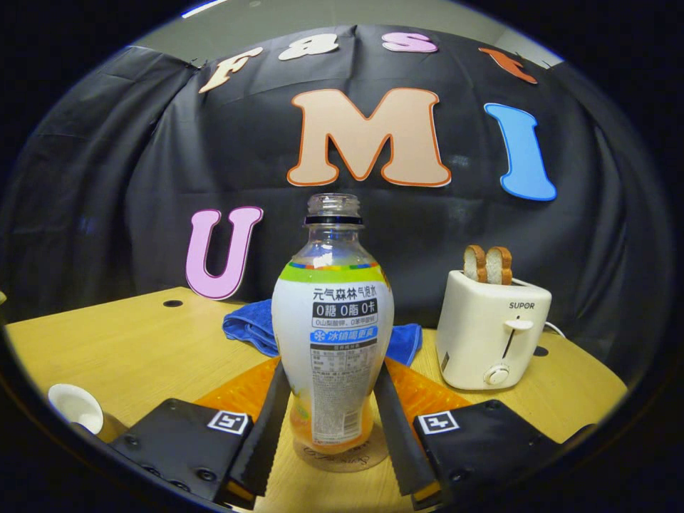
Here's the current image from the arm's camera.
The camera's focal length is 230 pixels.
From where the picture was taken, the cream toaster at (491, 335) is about 22.4 cm away.
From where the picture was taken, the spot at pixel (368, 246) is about 57.1 cm away.
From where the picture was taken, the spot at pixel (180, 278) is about 69.6 cm away.
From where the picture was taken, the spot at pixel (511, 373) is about 20.7 cm away.
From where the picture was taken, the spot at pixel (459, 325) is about 27.4 cm away.
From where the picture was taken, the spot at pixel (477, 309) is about 24.1 cm away.
